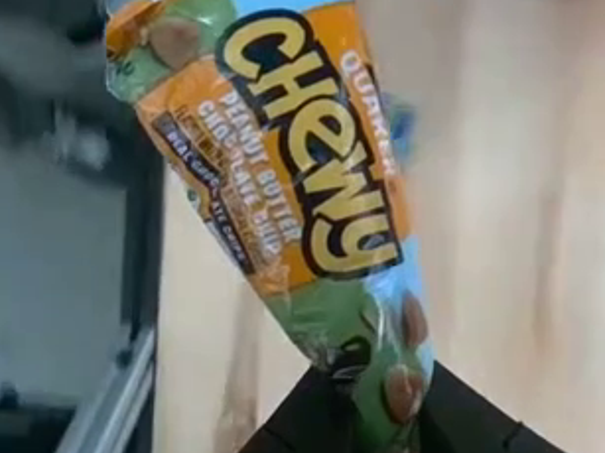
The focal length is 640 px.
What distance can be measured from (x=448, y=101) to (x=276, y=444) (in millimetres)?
242

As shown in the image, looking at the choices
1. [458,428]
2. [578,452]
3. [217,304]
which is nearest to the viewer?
[458,428]

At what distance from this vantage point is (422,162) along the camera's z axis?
0.949 feet

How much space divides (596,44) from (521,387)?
0.493 feet

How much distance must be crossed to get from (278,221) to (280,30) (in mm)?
24

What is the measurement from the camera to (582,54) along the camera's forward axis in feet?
0.90

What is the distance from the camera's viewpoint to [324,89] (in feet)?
0.27

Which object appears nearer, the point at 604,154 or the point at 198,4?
the point at 198,4

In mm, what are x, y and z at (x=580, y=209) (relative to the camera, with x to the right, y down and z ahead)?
(119, -7, 272)

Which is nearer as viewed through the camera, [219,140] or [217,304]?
[219,140]

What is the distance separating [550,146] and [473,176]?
3.5 centimetres

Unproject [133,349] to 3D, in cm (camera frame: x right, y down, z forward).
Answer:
(-8.3, 6.1, 31.5)

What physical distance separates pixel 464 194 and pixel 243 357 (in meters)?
0.13

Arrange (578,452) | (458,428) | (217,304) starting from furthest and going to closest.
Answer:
1. (217,304)
2. (578,452)
3. (458,428)

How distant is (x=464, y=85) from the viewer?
287mm

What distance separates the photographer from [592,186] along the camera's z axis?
0.890 ft

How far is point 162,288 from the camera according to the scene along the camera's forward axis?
0.32 m

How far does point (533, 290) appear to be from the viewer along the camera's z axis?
275 millimetres

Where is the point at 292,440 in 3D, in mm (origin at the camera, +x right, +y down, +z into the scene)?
(-1, 24, 70)

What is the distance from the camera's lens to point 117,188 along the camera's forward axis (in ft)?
1.17

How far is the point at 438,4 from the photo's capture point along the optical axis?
0.29 m

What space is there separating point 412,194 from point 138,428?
0.18m

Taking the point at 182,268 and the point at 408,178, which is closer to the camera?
the point at 408,178
